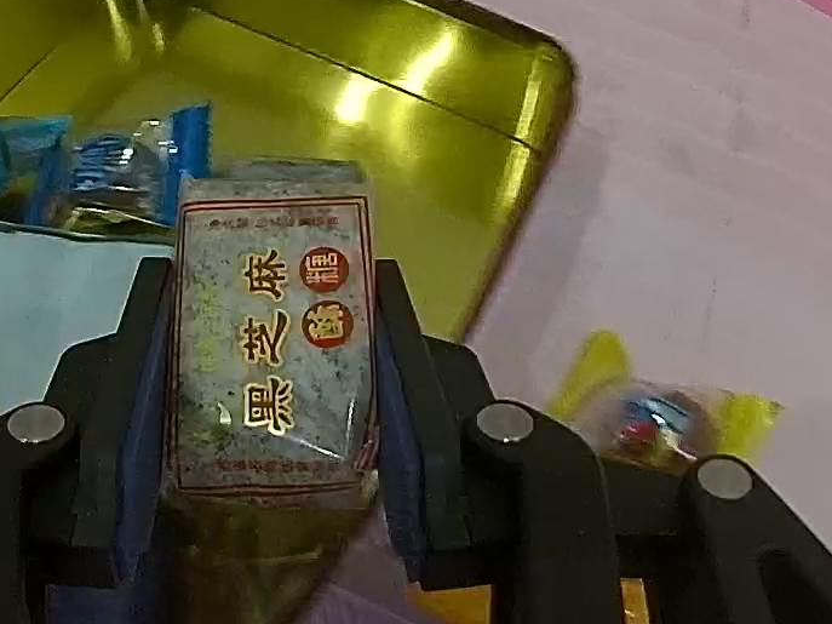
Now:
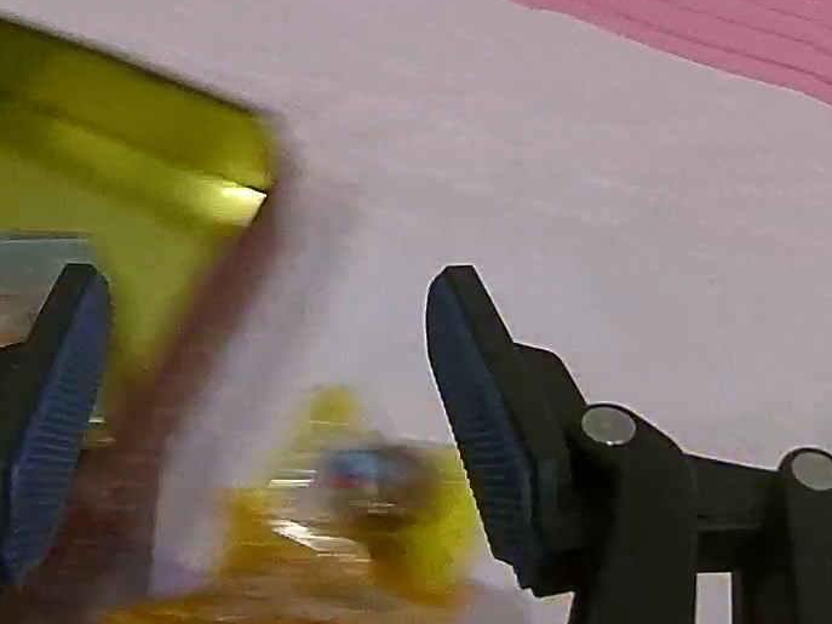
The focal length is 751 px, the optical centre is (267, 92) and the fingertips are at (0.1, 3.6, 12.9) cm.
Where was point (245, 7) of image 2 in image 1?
out of view
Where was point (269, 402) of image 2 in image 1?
[543, 349]
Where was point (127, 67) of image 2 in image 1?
out of view
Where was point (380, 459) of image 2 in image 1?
[664, 406]
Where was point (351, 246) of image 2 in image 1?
[603, 191]
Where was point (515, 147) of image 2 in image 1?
[737, 103]
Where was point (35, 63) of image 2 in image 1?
out of view
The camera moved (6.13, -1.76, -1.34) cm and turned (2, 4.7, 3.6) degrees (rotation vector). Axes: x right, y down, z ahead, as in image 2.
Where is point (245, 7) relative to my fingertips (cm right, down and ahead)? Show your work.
Match in image 1: out of view, so can't triangulate
Depth by eye ≈ 31.8 cm
Right of the camera = (x − centre x) × depth ÷ focal length = (245 − 267) × 31.8 ÷ 751 = -0.9 cm
Down from the camera = (y − centre y) × depth ÷ focal length = (7 − 92) × 31.8 ÷ 751 = -3.6 cm
From the fingertips = (right, down, depth) − fingertips = (-0.9, -3.6, 31.8) − (0.1, 3.6, 12.9) = (-1.0, -7.2, 18.9) cm
Between the fingers? no
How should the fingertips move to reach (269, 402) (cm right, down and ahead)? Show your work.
Match in image 1: (543, 349)
Lens distortion: too large to triangulate
Depth by eye ≈ 20.5 cm
Right of the camera ≈ 0.1 cm
Down from the camera ≈ 9.0 cm
From the fingertips = (right, down, depth) − fingertips = (0.1, 9.0, 20.5) − (0.1, 3.6, 12.9) = (0.0, 5.4, 7.6) cm
Between the fingers? no
